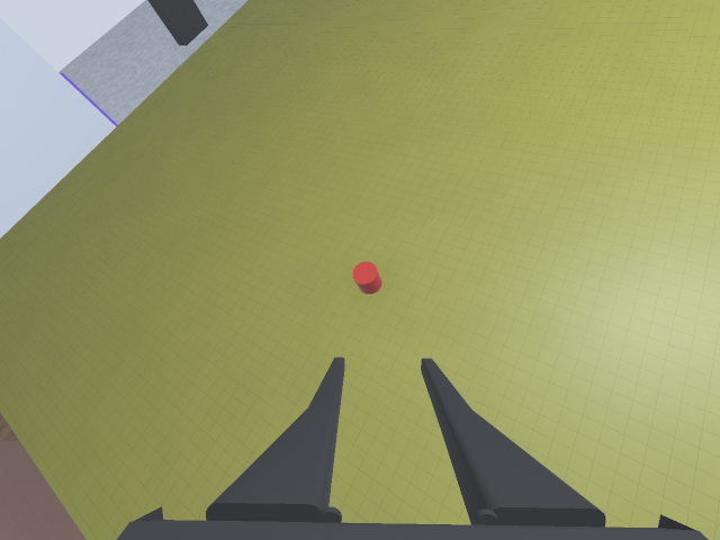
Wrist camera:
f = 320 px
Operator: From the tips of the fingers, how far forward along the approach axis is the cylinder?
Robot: 129 mm
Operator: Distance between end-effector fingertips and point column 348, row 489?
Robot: 134 mm
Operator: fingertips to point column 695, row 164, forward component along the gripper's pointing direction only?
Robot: 145 mm
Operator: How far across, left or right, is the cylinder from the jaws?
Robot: Left 7 mm
